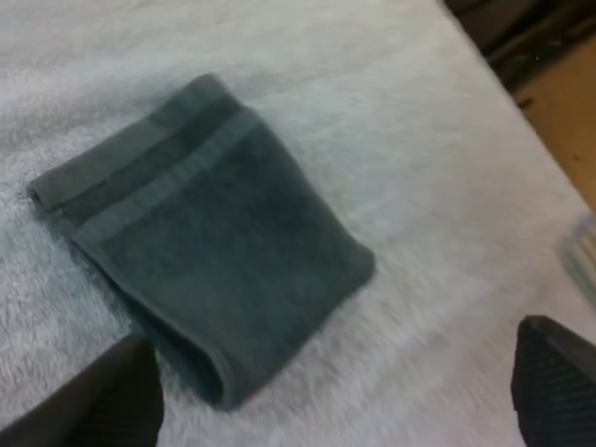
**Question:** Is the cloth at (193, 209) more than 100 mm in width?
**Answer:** yes

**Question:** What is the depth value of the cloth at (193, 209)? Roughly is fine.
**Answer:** 319 mm

